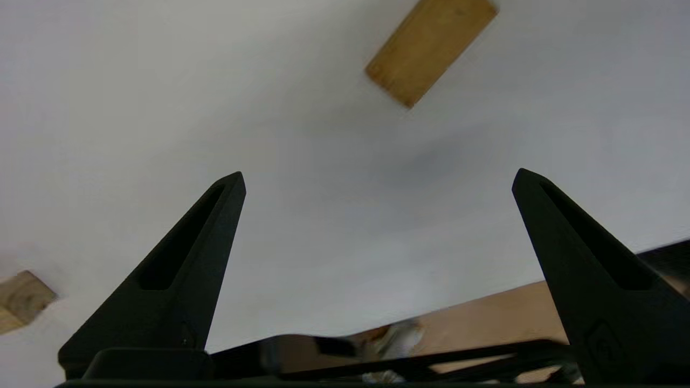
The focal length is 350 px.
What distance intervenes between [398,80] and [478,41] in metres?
0.061

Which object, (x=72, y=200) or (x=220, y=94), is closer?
(x=220, y=94)

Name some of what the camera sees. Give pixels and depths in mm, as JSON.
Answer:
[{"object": "darker rectangular slab", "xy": [430, 49], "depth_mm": 215}]

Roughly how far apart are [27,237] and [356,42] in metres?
0.310

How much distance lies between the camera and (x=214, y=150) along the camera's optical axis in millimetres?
258

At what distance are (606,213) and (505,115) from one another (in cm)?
13.8

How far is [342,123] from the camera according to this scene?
0.829ft

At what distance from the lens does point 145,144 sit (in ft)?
0.833

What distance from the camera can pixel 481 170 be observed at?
0.275m

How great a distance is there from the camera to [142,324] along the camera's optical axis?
2.72 inches

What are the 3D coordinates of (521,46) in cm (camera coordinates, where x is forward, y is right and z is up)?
(23.3, 11.8, 10.1)

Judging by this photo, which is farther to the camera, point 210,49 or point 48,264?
point 48,264

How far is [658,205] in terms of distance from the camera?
0.970 ft

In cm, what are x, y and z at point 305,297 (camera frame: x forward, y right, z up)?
(32.7, -3.8, -9.5)

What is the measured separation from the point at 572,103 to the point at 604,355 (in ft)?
0.750

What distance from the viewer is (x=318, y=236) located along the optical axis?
11.78 inches

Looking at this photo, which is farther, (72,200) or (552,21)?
(72,200)

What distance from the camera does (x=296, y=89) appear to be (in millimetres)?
240
